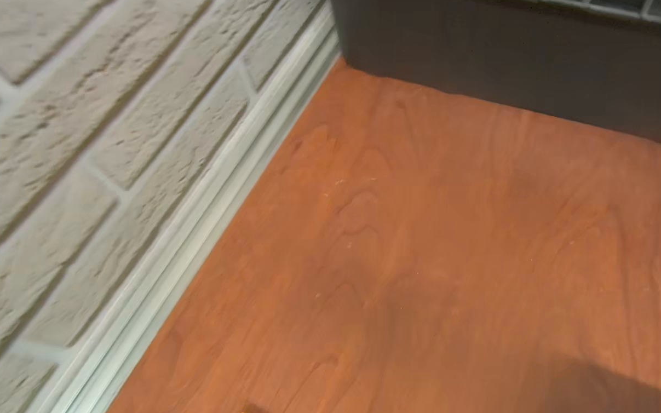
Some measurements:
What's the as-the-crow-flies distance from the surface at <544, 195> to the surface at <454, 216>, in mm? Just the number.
74
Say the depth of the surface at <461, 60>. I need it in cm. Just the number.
30.5
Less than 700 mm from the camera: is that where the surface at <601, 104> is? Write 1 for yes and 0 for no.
1
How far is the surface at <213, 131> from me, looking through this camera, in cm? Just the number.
35.9
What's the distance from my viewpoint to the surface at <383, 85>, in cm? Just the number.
36.4
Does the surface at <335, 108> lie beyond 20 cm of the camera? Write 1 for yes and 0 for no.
1
